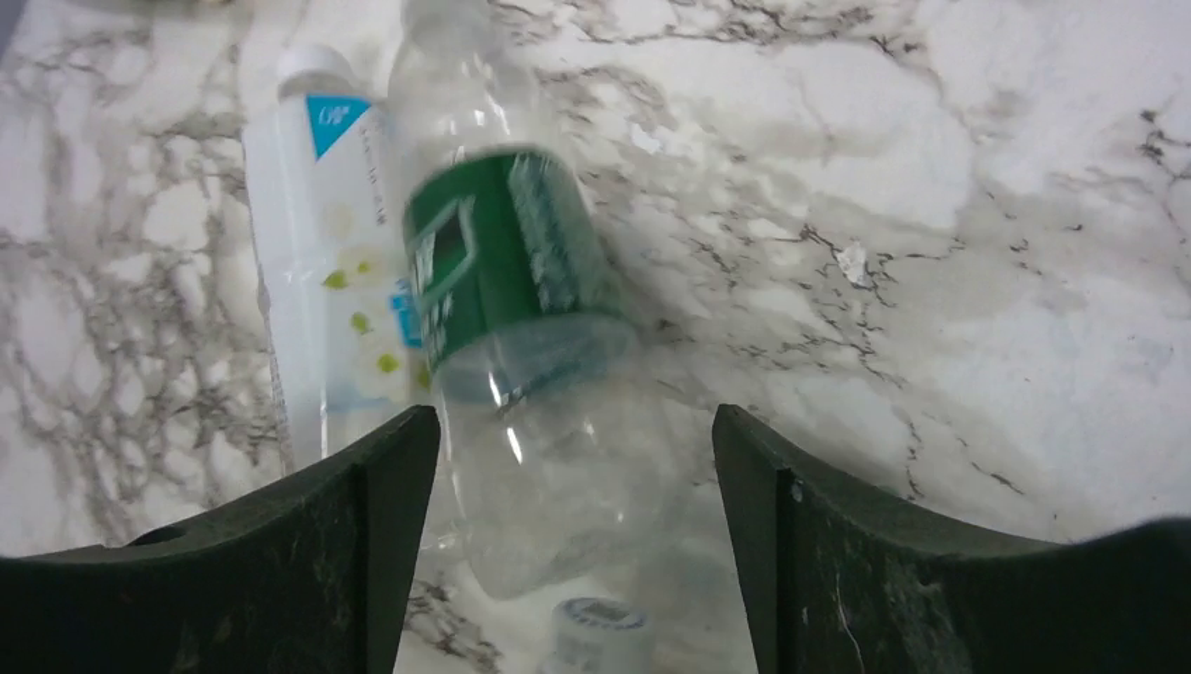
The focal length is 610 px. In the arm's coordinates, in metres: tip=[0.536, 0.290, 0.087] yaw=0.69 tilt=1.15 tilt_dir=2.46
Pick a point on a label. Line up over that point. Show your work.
Label: pixel (510, 266)
Going straight down, the gripper lands at: (652, 434)
Gap right in the image ≈ -0.018 m
Gap up in the image ≈ 0.042 m
Image right, in the arm's axes = (cos(yaw), sin(yaw)) = (cos(0.69), sin(0.69)) = (0.771, 0.637)
Image up, in the arm's axes = (-sin(yaw), cos(yaw)) = (-0.637, 0.771)
Move = gap right × image right + gap up × image up = -0.018 × (0.771, 0.637) + 0.042 × (-0.637, 0.771) = (-0.041, 0.021) m
Target = tip + move = (0.536, 0.290) + (-0.041, 0.021) = (0.495, 0.311) m
Length of the move = √((-0.041)² + 0.021²) = 0.046 m
Lined up already (within 0.02 m)? 0.046 ≥ 0.02, so no
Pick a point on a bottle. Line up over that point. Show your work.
Bottle: pixel (556, 431)
Going straight down, the gripper lands at: (652, 434)
Gap right in the image ≈ -0.036 m
Gap up in the image ≈ 0.002 m
Image right, in the arm's axes = (cos(yaw), sin(yaw)) = (cos(0.69), sin(0.69)) = (0.771, 0.637)
Image up, in the arm's axes = (-sin(yaw), cos(yaw)) = (-0.637, 0.771)
Move = gap right × image right + gap up × image up = -0.036 × (0.771, 0.637) + 0.002 × (-0.637, 0.771) = (-0.029, -0.021) m
Target = tip + move = (0.536, 0.290) + (-0.029, -0.021) = (0.507, 0.269) m
Length of the move = √((-0.029)² + (-0.021)²) = 0.036 m
Lined up already (within 0.02 m)? 0.036 ≥ 0.02, so no
